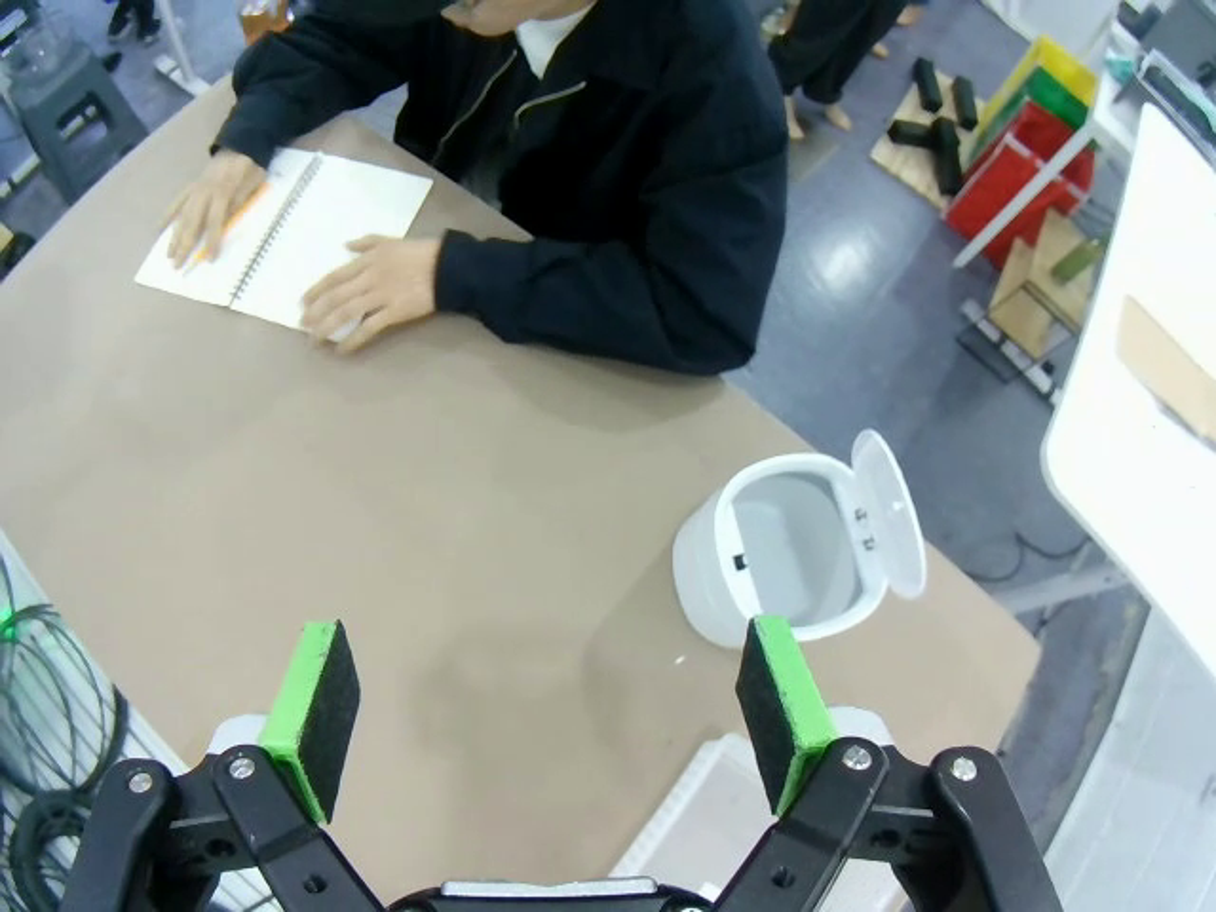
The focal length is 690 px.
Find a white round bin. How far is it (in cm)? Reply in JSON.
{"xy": [804, 540], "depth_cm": 59.4}
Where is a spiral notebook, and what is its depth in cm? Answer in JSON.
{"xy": [323, 200], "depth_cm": 65.7}
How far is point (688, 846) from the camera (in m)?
0.529
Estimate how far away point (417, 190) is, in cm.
67.4
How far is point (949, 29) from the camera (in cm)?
236.9
